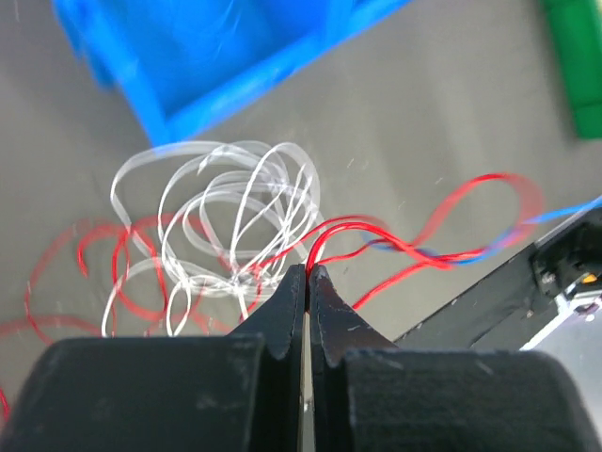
**the depth at the spot at pixel (257, 70)?**
Around 249 millimeters

**At what distance from the camera does the spot at pixel (264, 252) appear?**
Around 319 millimeters

**Am I right that the spot at pixel (518, 316) is closer to the camera than the spot at pixel (407, 327), or not? True or false?**
False

**The spot at pixel (37, 304) or the spot at pixel (471, 79): which one is farther away from the camera?**
The spot at pixel (471, 79)

**The spot at pixel (244, 51) is less than 400 millimeters from camera, true? True or false?**
True

**Could you work out the distance between the spot at pixel (407, 327) and the spot at pixel (257, 70)?**
Around 295 millimeters

